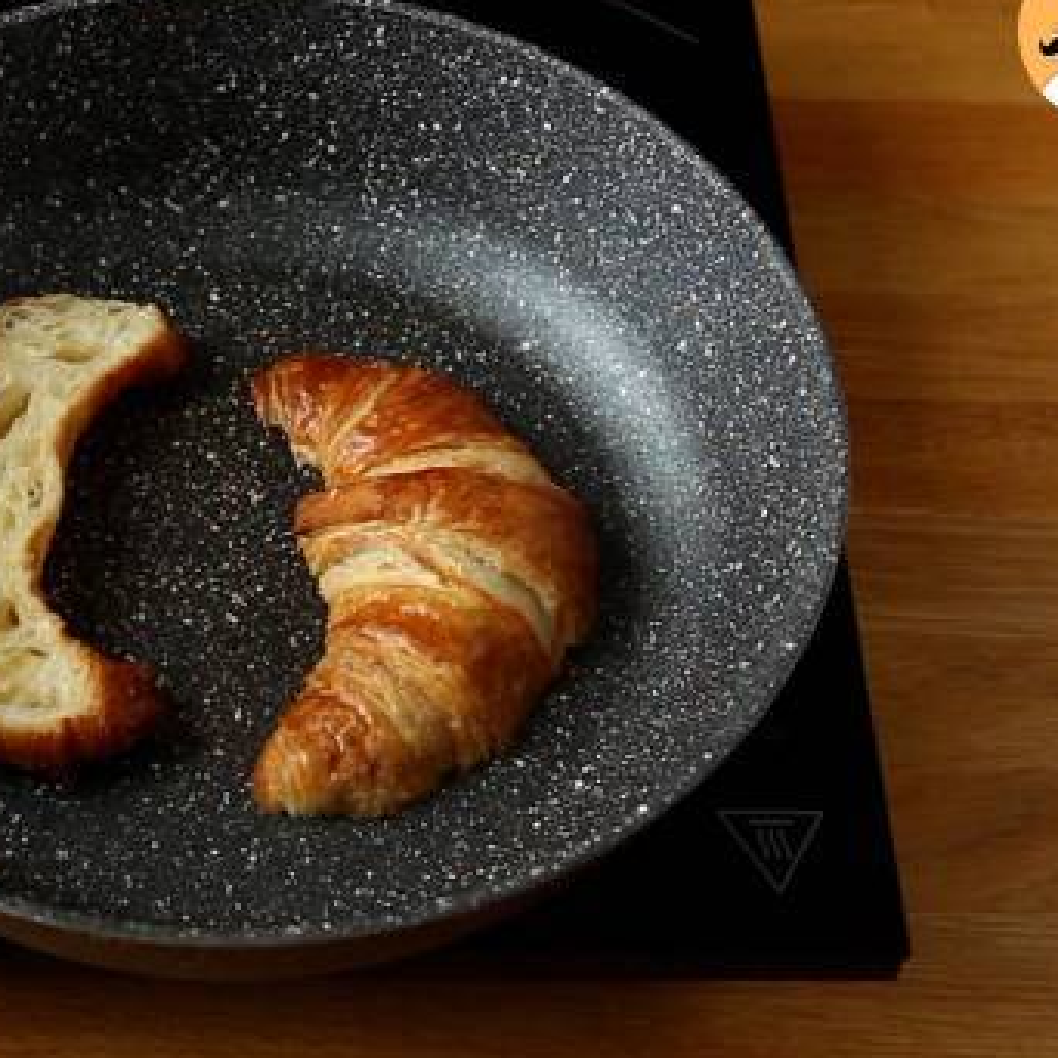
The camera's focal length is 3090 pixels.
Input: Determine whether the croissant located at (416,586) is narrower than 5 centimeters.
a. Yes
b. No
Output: b. No
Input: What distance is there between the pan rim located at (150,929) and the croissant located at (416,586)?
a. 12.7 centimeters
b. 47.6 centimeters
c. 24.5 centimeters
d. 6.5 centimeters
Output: a. 12.7 centimeters
